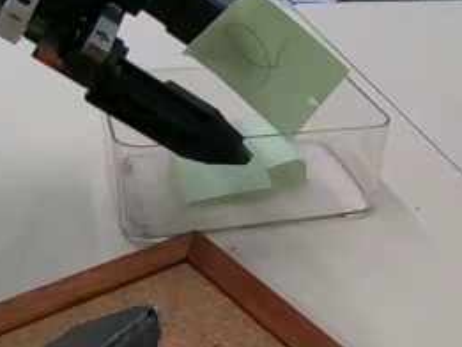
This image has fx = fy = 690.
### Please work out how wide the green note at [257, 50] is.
The width of the green note at [257, 50] is 1.8 in.

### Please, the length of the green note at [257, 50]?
In real life, the green note at [257, 50] is about 2.6 in long.

